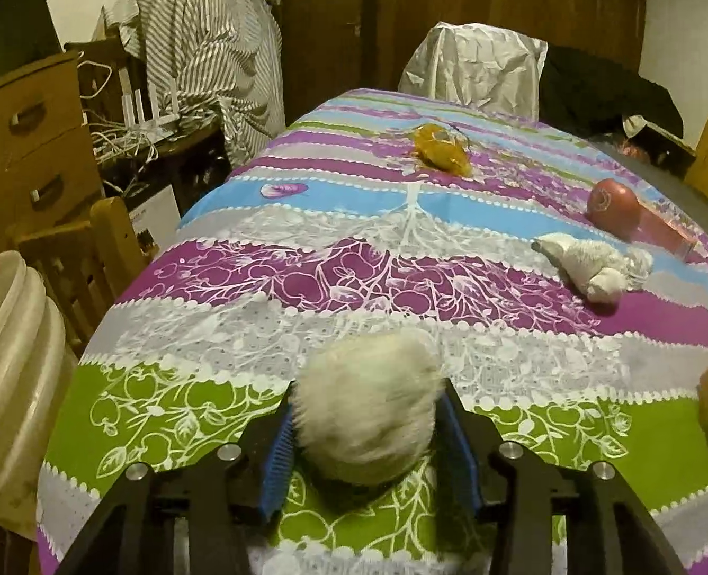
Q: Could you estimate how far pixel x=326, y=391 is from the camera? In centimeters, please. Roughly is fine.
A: around 9 cm
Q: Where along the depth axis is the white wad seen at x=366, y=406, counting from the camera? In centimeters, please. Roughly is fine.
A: around 9 cm
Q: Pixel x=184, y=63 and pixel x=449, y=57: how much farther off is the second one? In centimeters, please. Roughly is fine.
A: around 31 cm
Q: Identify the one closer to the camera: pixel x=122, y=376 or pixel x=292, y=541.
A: pixel x=292, y=541
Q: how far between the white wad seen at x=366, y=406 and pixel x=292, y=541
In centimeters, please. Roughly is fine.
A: around 5 cm
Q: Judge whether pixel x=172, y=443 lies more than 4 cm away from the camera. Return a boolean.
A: true
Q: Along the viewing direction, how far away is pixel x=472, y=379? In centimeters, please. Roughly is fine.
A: around 13 cm
